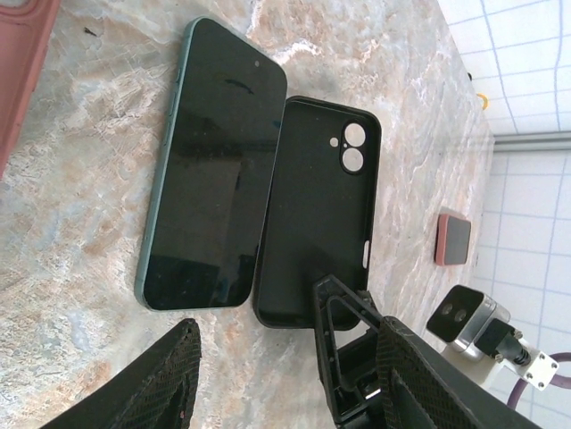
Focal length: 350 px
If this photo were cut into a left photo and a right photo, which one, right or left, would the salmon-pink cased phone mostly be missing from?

right

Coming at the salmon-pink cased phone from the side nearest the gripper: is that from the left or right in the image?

right

